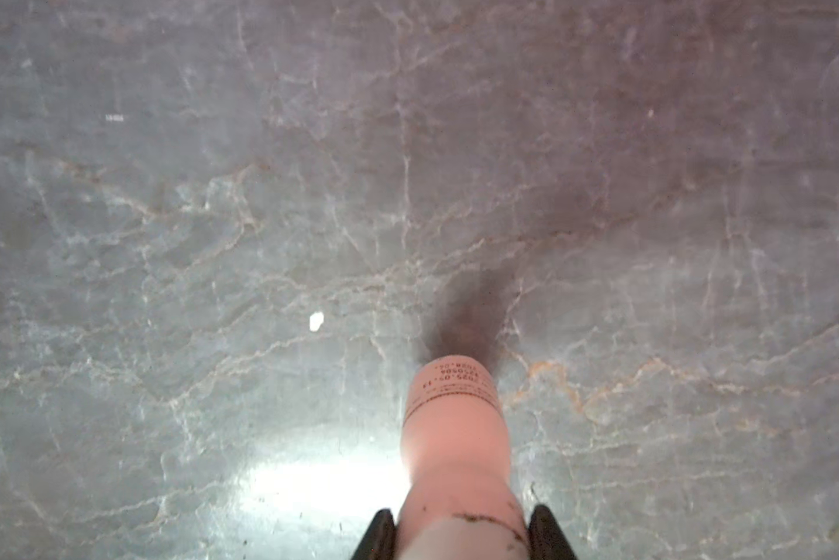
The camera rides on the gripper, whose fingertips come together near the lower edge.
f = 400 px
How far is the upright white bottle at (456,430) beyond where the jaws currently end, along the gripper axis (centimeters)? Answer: 2.2 cm
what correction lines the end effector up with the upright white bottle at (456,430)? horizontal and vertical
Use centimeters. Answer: 0.2 cm right and 1.0 cm up
